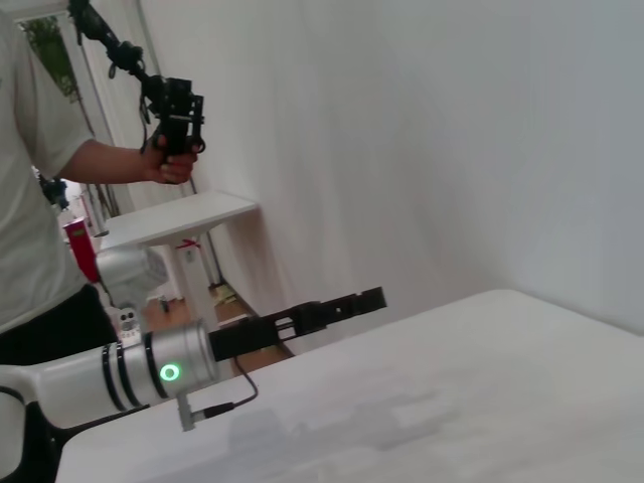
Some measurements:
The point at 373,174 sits 1.089 metres from the camera.
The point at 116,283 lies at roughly 0.447 metres from the camera.
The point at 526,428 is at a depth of 0.523 metres.
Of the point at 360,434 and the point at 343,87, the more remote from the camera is the point at 343,87.
